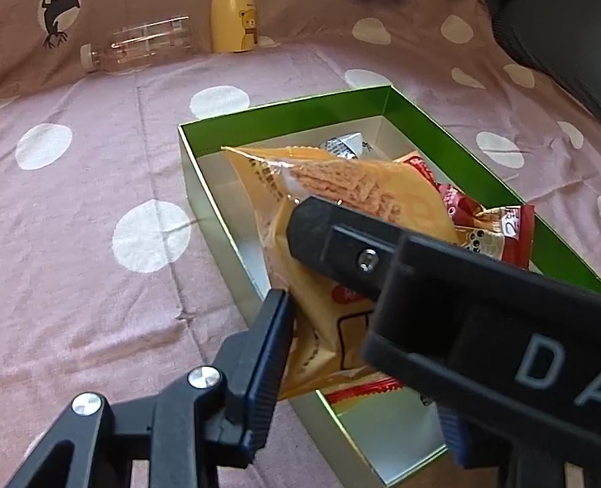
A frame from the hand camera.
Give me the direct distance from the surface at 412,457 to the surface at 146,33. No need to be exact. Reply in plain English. In the real scene, the surface at 412,457 and the surface at 146,33 are separated by 23 inches, point to point.
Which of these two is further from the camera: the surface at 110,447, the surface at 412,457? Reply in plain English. Of the surface at 110,447 and the surface at 412,457, the one sitting further away is the surface at 412,457.
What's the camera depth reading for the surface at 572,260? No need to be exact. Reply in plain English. From where the picture was taken, the surface at 572,260 is about 9 inches away.
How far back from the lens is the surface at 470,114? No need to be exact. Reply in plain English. The surface at 470,114 has a depth from the camera of 20 inches.
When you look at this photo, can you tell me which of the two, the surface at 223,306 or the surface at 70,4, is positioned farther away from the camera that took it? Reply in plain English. Of the surface at 223,306 and the surface at 70,4, the one farther from the camera is the surface at 70,4.
